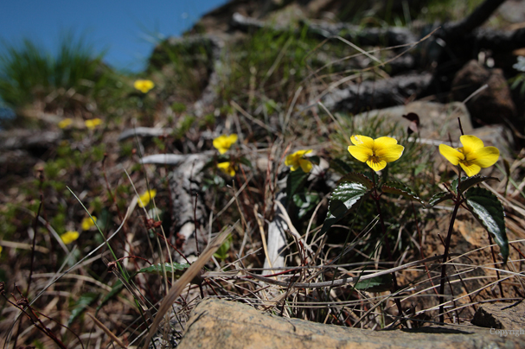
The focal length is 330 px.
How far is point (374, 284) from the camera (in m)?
0.128
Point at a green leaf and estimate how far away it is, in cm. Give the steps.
Position in the image: (489, 216)
Edge pixels: (474, 187), (508, 256)
Span in the image = √((508 − 474)² + (256 − 187)²) = 77 px
Actual span ≈ 2.6 cm
Depth = focal length × actual span ÷ span in the image = 330 × 2.6 ÷ 77 = 11.1 cm
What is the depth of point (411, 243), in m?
0.161
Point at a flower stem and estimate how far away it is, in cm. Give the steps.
Position in the image: (387, 249)
Edge pixels: (374, 185), (402, 316)
Span in the image = √((402 − 374)² + (316 − 185)²) = 134 px
Actual span ≈ 5.5 cm
Depth = focal length × actual span ÷ span in the image = 330 × 5.5 ÷ 134 = 13.5 cm
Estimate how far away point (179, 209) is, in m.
0.200
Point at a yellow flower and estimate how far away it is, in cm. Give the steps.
Position in the image: (470, 155)
Edge pixels: (439, 150), (497, 157)
Span in the image = √((497 − 439)² + (157 − 150)²) = 58 px
Actual span ≈ 2.1 cm
Depth = focal length × actual span ÷ span in the image = 330 × 2.1 ÷ 58 = 11.9 cm
